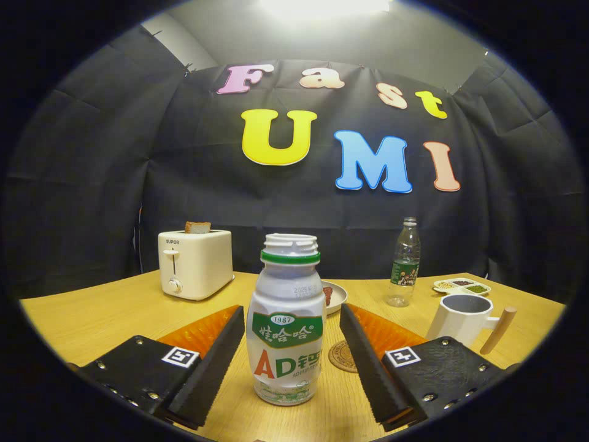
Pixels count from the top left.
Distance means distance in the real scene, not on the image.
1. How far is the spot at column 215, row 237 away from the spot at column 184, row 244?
9.2 centimeters
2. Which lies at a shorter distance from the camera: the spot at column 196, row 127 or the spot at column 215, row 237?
The nearer one is the spot at column 215, row 237.
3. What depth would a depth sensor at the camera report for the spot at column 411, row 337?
Somewhere near 7.9 centimeters.
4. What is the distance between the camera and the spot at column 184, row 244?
Roughly 35.6 centimeters.
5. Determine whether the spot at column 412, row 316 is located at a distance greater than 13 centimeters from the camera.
yes
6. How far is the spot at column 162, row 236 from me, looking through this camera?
35.9 centimeters, roughly.
